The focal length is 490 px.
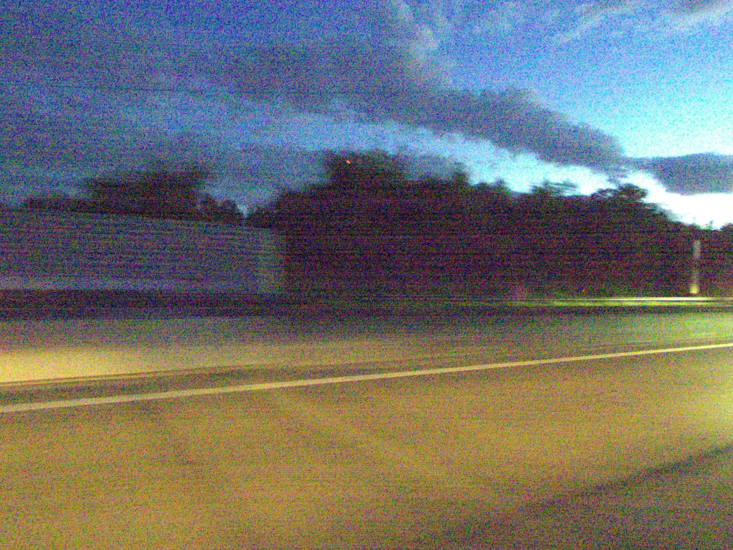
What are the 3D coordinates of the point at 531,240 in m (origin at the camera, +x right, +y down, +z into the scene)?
(16.55, -3.31, 50.98)

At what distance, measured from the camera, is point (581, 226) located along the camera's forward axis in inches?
2105

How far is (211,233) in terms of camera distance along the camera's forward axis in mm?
26815

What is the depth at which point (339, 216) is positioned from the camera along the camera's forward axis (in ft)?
127

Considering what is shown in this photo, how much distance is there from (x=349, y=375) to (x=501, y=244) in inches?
1649

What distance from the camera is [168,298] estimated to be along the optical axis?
83.1 ft

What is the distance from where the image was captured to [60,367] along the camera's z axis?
21.0 feet

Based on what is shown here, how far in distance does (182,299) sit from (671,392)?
2315 centimetres

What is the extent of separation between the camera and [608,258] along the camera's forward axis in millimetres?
56665

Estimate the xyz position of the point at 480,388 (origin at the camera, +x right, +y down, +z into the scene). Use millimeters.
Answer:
(1671, 1620, 7337)

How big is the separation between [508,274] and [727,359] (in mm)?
37480

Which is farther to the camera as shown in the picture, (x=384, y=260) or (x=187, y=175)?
(x=384, y=260)

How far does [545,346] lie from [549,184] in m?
53.4

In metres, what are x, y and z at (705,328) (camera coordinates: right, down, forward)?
(11.39, 1.75, 17.47)

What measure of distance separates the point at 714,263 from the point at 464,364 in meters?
76.4

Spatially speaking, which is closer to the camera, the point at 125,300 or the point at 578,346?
the point at 578,346

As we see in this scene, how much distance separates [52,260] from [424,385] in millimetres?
22080

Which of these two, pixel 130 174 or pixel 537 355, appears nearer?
pixel 537 355

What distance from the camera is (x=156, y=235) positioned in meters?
25.1

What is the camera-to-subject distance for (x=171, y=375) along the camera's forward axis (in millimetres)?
7099

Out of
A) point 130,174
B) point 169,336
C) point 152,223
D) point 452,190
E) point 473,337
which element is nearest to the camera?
point 169,336

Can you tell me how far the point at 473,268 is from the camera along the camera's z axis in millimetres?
47280

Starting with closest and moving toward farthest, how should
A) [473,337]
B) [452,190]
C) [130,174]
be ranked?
[473,337] < [130,174] < [452,190]
